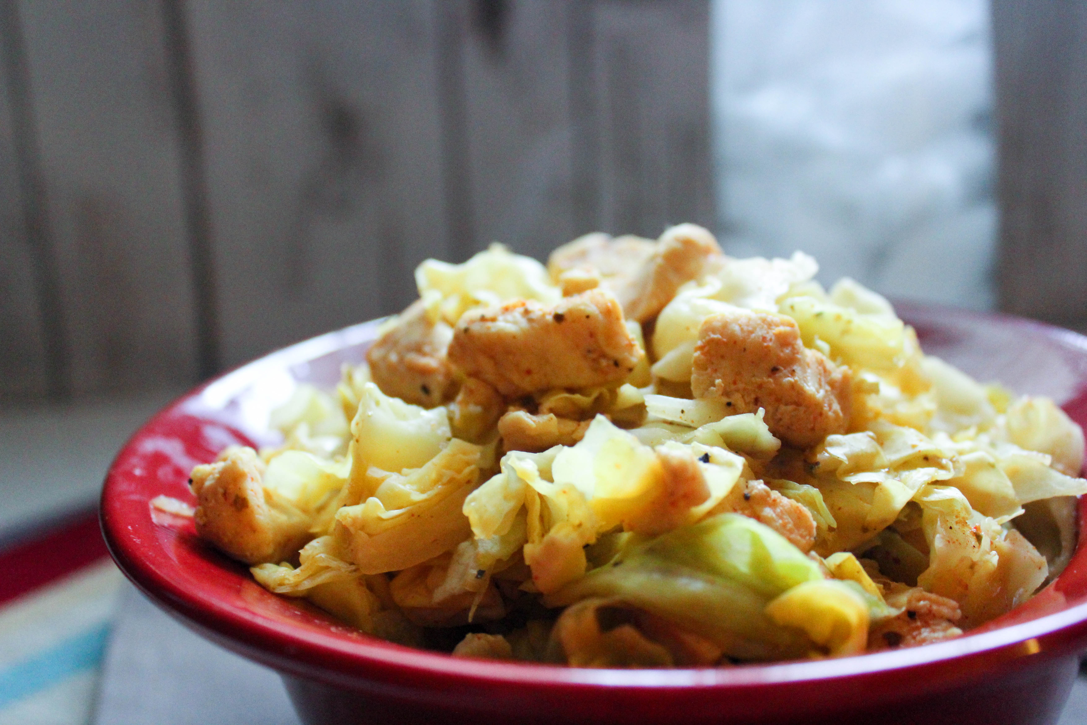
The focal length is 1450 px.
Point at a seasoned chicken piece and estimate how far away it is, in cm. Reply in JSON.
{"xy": [547, 343], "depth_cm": 29.0}
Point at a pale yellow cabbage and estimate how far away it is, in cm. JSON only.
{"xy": [710, 583], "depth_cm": 24.5}
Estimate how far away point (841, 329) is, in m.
0.31
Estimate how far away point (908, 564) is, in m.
0.28
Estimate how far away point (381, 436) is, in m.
0.30
